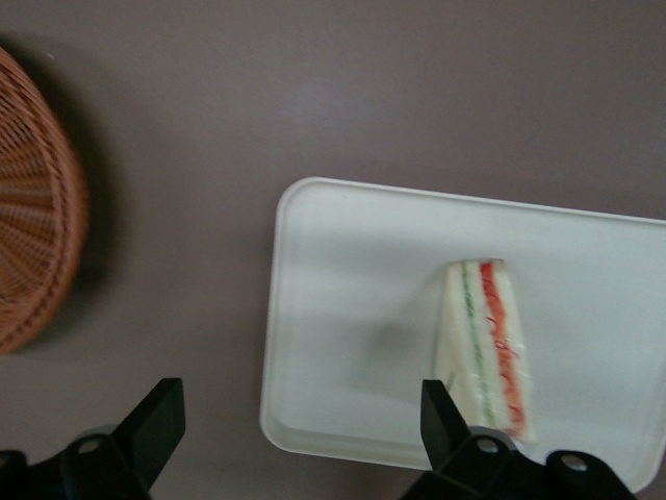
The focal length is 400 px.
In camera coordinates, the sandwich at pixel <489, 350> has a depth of 30 centimetres.
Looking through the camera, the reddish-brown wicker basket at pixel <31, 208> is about 35 centimetres away.
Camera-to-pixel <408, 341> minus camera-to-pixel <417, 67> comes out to 5 centimetres.
